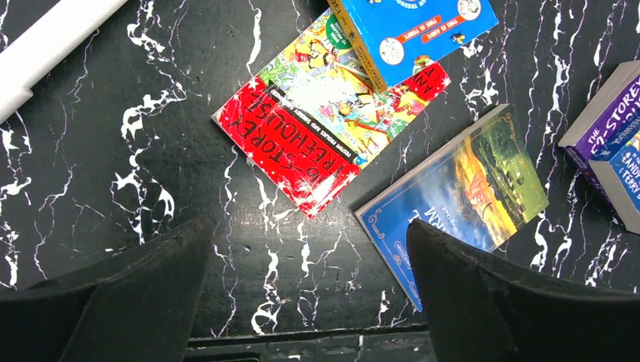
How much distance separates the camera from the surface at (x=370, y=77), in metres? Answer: 0.284 metres.
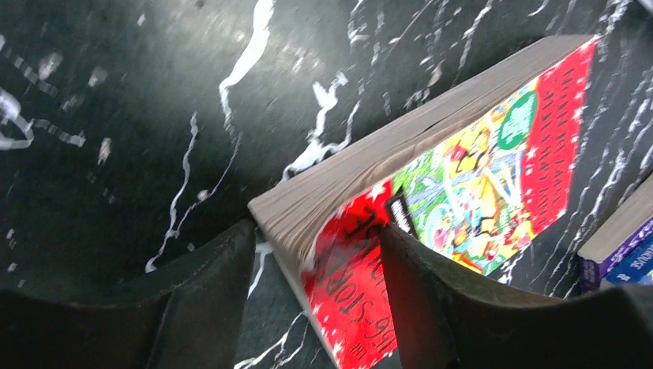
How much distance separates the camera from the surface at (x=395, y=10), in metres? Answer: 0.147 metres.
